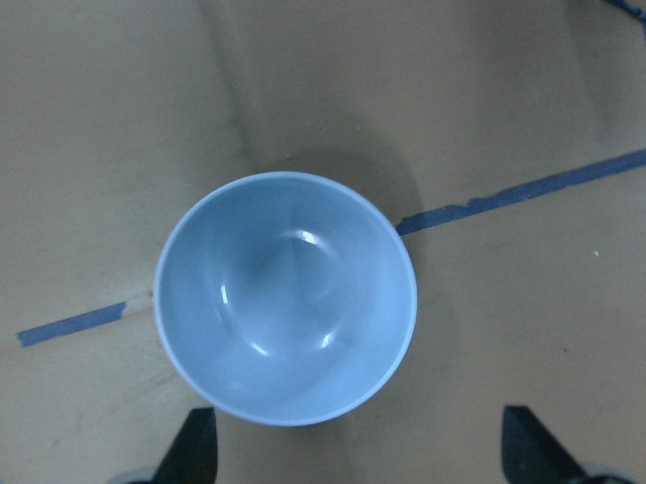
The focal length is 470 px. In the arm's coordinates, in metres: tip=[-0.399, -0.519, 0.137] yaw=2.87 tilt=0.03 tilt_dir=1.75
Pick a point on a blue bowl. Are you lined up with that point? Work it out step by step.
Blue bowl: pixel (286, 291)
Spot straight below the gripper: (343, 310)
Gap right in the image ~ -0.035 m
Gap up in the image ~ 0.010 m
Image right, in the arm's axes = (cos(yaw), sin(yaw)) = (cos(2.87), sin(2.87)) = (-0.963, 0.268)
Image up, in the arm's axes = (-sin(yaw), cos(yaw)) = (-0.268, -0.963)
Move = gap right * image right + gap up * image up = -0.035 * (-0.963, 0.268) + 0.010 * (-0.268, -0.963) = (0.031, -0.019) m
Target = tip + move = (-0.399, -0.519) + (0.031, -0.019) = (-0.368, -0.538) m
Length of the move = sqrt(0.031**2 + (-0.019)**2) = 0.036 m
Lined up (within 0.02 m)? 0.036 >= 0.02, so no
